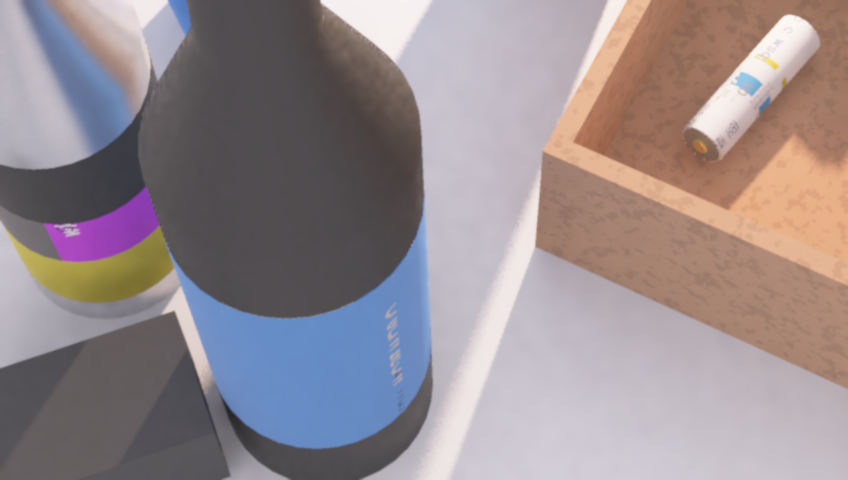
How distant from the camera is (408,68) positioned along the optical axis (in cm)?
69.3

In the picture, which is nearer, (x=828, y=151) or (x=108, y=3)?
(x=108, y=3)

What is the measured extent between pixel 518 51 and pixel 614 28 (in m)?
0.089

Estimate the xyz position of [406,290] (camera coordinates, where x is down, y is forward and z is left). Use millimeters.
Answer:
(15, 511, 5)

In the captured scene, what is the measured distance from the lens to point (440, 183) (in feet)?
2.201

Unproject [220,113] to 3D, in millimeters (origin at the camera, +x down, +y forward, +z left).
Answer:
(-31, 423, 49)

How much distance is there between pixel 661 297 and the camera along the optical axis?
0.642 m

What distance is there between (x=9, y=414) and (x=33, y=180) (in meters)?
0.086

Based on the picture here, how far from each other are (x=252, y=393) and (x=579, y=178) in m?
0.135

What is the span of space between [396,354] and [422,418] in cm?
8.5

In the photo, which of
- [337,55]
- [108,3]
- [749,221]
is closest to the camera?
[337,55]

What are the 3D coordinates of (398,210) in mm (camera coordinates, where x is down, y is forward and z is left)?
(-8, 463, 7)

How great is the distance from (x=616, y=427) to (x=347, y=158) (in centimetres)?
22.5

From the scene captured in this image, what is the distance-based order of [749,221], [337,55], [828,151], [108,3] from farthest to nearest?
[828,151] → [749,221] → [108,3] → [337,55]

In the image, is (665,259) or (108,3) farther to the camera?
(665,259)

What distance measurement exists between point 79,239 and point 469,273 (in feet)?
0.488

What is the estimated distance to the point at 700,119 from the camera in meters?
0.658

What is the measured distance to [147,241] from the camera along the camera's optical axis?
0.610 m

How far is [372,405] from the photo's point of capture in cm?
56.2

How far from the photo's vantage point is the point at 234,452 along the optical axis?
62.6 centimetres

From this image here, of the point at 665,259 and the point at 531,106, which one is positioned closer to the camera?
the point at 665,259

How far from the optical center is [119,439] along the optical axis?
58.0cm

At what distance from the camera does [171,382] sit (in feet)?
1.929
